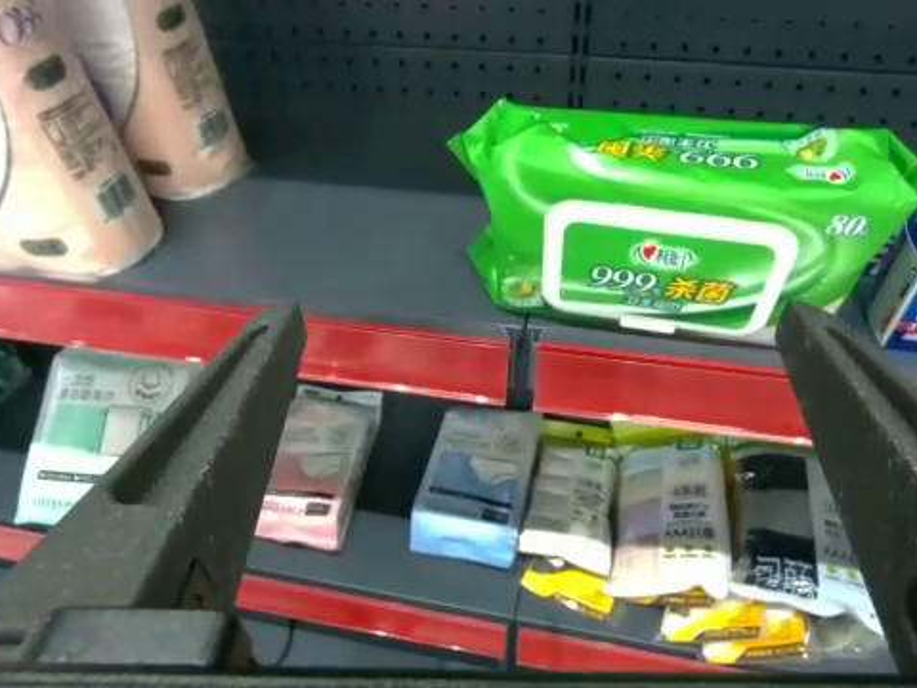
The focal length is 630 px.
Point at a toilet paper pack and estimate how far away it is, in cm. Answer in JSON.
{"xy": [467, 513], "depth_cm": 67.8}
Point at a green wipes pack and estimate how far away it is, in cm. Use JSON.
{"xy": [675, 220], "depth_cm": 28.5}
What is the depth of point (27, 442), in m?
0.834
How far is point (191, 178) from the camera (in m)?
0.462
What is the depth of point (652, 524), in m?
0.646
